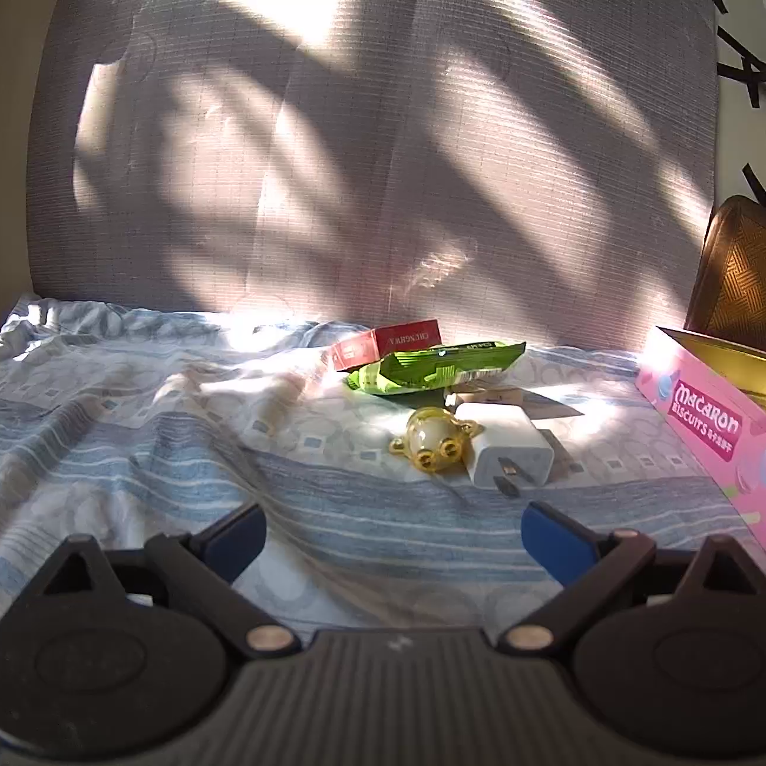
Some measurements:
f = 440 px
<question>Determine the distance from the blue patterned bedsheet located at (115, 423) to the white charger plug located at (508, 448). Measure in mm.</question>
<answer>It's about 253 mm.</answer>
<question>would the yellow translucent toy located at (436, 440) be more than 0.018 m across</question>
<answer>yes</answer>
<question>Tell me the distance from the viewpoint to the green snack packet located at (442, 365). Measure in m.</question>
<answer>About 0.261 m from the camera.</answer>
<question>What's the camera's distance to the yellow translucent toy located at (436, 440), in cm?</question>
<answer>Estimated at 24.1 cm.</answer>
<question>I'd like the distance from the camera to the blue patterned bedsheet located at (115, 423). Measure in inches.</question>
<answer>It's 9.9 in away.</answer>
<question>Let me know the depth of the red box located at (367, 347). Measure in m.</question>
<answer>Approximately 0.319 m.</answer>
